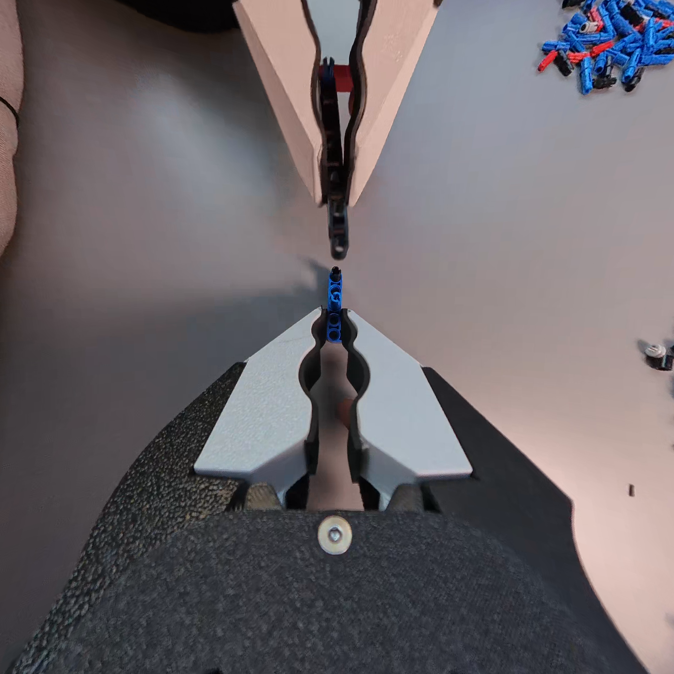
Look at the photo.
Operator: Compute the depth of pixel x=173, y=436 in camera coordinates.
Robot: 2.8 in
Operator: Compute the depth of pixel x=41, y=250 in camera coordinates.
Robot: 6.1 in
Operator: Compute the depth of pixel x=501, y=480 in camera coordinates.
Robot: 2.4 in
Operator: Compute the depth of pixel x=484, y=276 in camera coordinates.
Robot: 6.6 in
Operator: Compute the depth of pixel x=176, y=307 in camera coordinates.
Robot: 6.1 in
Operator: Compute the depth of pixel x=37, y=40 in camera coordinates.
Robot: 6.8 in
